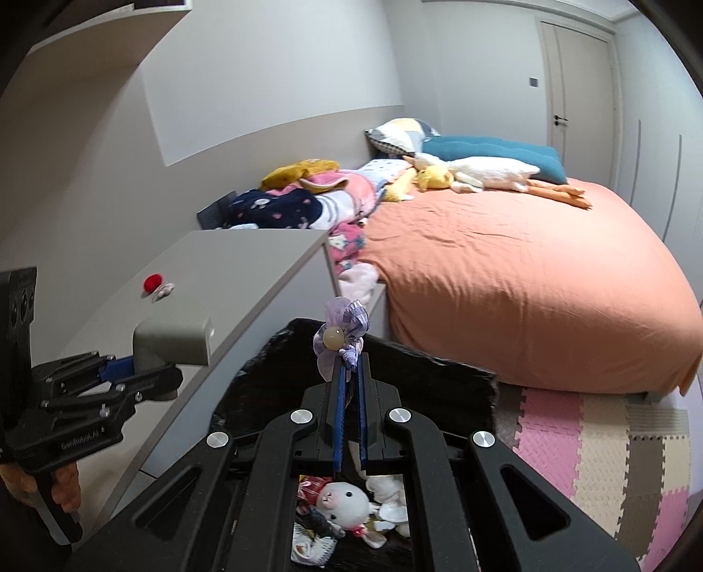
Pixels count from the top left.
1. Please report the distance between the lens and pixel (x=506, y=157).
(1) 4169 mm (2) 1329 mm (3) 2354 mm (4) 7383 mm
2
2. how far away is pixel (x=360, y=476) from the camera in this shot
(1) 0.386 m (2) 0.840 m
1
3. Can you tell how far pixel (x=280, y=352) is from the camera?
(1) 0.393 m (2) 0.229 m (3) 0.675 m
1
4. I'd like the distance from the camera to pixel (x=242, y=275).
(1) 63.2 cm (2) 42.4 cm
2
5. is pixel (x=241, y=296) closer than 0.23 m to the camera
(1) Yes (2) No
2
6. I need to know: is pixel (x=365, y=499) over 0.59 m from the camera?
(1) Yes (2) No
2
